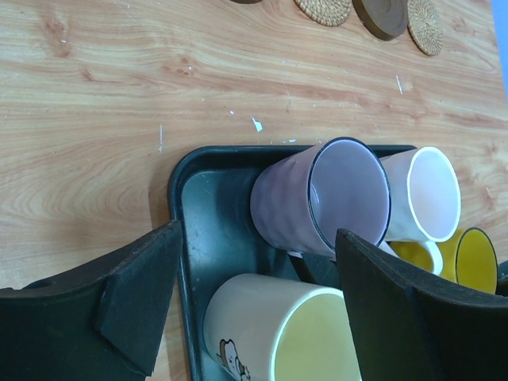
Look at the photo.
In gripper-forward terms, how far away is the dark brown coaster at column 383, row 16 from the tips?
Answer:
36.6 cm
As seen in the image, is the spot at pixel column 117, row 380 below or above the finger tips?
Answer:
below
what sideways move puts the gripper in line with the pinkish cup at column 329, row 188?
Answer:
right: 6.4 cm
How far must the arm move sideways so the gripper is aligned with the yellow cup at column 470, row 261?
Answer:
right: 23.3 cm
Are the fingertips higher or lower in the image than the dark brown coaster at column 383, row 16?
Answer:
lower
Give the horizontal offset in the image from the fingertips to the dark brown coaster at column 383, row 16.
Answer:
right: 15.9 cm
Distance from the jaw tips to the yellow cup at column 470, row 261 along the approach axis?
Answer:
8.4 cm
